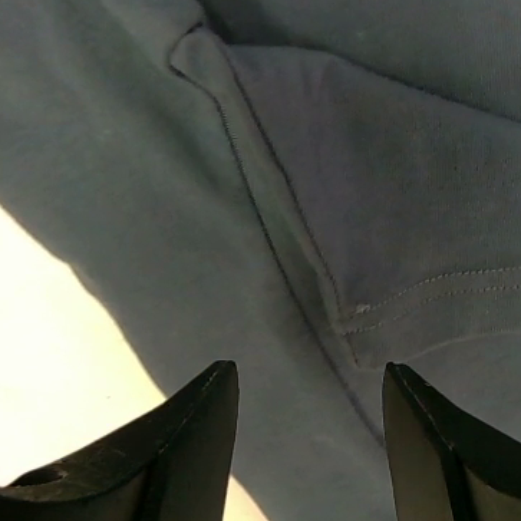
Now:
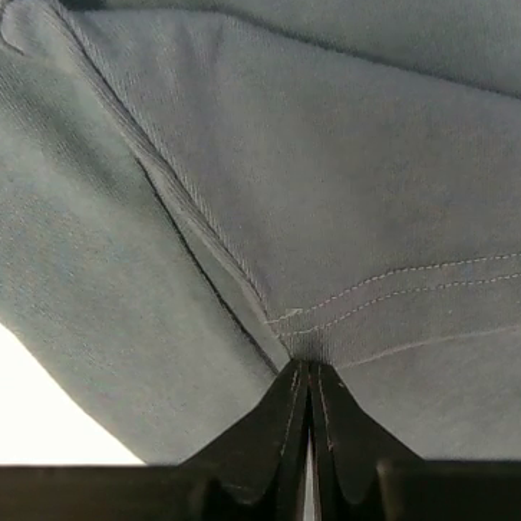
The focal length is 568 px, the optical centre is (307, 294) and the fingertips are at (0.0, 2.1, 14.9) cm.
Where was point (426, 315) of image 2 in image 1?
[468, 314]
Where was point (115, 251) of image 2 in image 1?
[206, 243]
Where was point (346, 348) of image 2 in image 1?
[401, 343]
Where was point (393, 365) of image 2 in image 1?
[430, 356]
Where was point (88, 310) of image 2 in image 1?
[174, 293]
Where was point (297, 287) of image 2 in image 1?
[367, 286]
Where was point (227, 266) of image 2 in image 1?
[315, 265]
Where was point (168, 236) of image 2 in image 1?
[254, 232]
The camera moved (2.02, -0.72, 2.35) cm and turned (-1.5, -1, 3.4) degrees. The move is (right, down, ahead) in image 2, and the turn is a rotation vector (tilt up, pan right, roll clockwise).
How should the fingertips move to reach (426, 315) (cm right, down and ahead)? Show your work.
Same point in image 1: (468, 314)
Lens distortion: small
Without the rotation = (468, 314) rotated by (1.5, 1, -3.4) degrees = (479, 289)
Disparity in x = 479 - 426 = 53 px
Pixels from centre = 479 - 307 = 172 px
Depth = (focal length × move right - pixels from centre × move ahead) / disparity = (568 × 2.02 - 172 × 2.35) / 53 = (1147.36 - 404.2) / 53 = 743.16 / 53 = 14.0 cm
Right of the camera = (x - centre x) × depth / focal length = (426 - 307) × 14.0 / 568 = 2.9 cm
Down from the camera = (y - centre y) × depth / focal length = (315 - 294) × 14.0 / 568 = 0.5 cm
Offset = (right, down, depth) - fingertips = (2.9, 0.5, 14.0) - (0.0, 2.1, 14.9) = (2.9, -1.6, -0.9) cm
Would closing now pinch that exact spot? maybe
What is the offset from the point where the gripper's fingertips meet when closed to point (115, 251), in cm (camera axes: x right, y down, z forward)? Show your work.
Same point in image 1: (206, 243)
Lens distortion: small
Without the rotation = (206, 243) rotated by (1.5, 1, -3.4) degrees = (213, 234)
Disparity in x = 213 - 115 = 98 px
Pixels from centre = 213 - 307 = -94 px
Depth = (focal length × move right - pixels from centre × move ahead) / disparity = (568 × 2.02 - (-94) × 2.35) / 98 = (1147.36 - (-220.9)) / 98 = 1368.26 / 98 = 14.0 cm
Right of the camera = (x - centre x) × depth / focal length = (115 - 307) × 14.0 / 568 = -4.7 cm
Down from the camera = (y - centre y) × depth / focal length = (251 - 294) × 14.0 / 568 = -1.1 cm
Offset = (right, down, depth) - fingertips = (-4.7, -1.1, 14.0) - (0.0, 2.1, 14.9) = (-4.7, -3.2, -0.9) cm
Would closing now pinch that exact spot? no
